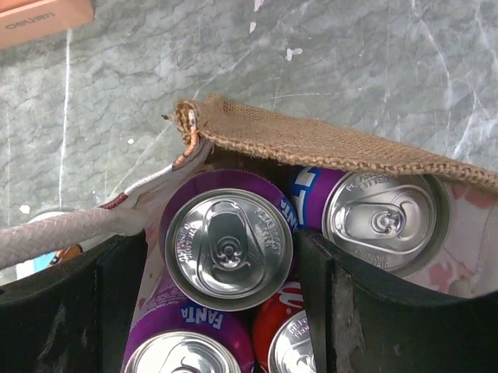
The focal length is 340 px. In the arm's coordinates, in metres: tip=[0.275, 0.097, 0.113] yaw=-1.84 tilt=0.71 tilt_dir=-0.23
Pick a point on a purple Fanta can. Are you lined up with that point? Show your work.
Purple Fanta can: pixel (227, 247)
Where the gripper would land if it went straight down: (226, 230)
Error right in the image ≈ 0.001 m
Error up in the image ≈ -0.004 m
Image right, in the arm's axes = (cos(yaw), sin(yaw)) = (cos(-1.84), sin(-1.84)) = (-0.266, -0.964)
Image up, in the arm's axes = (-sin(yaw), cos(yaw)) = (0.964, -0.266)
Move = error right × image right + error up × image up = 0.001 × (-0.266, -0.964) + (-0.004) × (0.964, -0.266) = (-0.004, 0.000) m
New position = tip + move = (0.275, 0.097) + (-0.004, 0.000) = (0.271, 0.097) m
Length of the move = √((-0.004)² + 0.000²) = 0.004 m
Lined up (within 0.02 m)? 0.004 < 0.02, so yes
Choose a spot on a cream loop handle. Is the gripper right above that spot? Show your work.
Cream loop handle: pixel (38, 241)
Where the gripper would land if it went straight down: (226, 230)
Error right in the image ≈ -0.042 m
Error up in the image ≈ 0.016 m (as if seen from straight overhead; perspective puts the point's pixel below the landing spot)
Image right, in the arm's axes = (cos(yaw), sin(yaw)) = (cos(-1.84), sin(-1.84)) = (-0.266, -0.964)
Image up, in the arm's axes = (-sin(yaw), cos(yaw)) = (0.964, -0.266)
Move = error right × image right + error up × image up = -0.042 × (-0.266, -0.964) + 0.016 × (0.964, -0.266) = (0.027, 0.036) m
New position = tip + move = (0.275, 0.097) + (0.027, 0.036) = (0.302, 0.133) m
Length of the move = √(0.027² + 0.036²) = 0.045 m
Lined up (within 0.02 m)? 0.045 ≥ 0.02, so no
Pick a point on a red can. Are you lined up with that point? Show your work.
Red can: pixel (296, 354)
Where the gripper would land if it went straight down: (226, 230)
Error right in the image ≈ 0.032 m
Error up in the image ≈ -0.055 m
Image right, in the arm's axes = (cos(yaw), sin(yaw)) = (cos(-1.84), sin(-1.84)) = (-0.266, -0.964)
Image up, in the arm's axes = (-sin(yaw), cos(yaw)) = (0.964, -0.266)
Move = error right × image right + error up × image up = 0.032 × (-0.266, -0.964) + (-0.055) × (0.964, -0.266) = (-0.062, -0.016) m
New position = tip + move = (0.275, 0.097) + (-0.062, -0.016) = (0.213, 0.081) m
Length of the move = √((-0.062)² + (-0.016)²) = 0.064 m
Lined up (within 0.02 m)? 0.064 ≥ 0.02, so no
